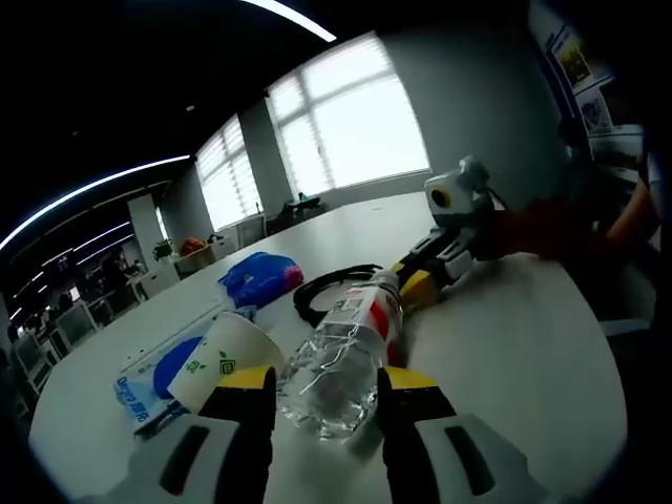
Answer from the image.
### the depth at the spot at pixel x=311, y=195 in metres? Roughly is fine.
Roughly 2.6 meters from the viewpoint.

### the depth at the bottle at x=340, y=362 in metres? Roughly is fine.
The camera is 0.1 meters from the bottle at x=340, y=362.

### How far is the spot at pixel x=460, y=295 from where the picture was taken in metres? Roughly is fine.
The spot at pixel x=460, y=295 sits about 0.2 meters away.

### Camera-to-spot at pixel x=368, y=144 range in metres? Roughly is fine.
I'd estimate 2.1 meters.

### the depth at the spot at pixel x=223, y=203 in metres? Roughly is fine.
I'd say 3.6 meters.

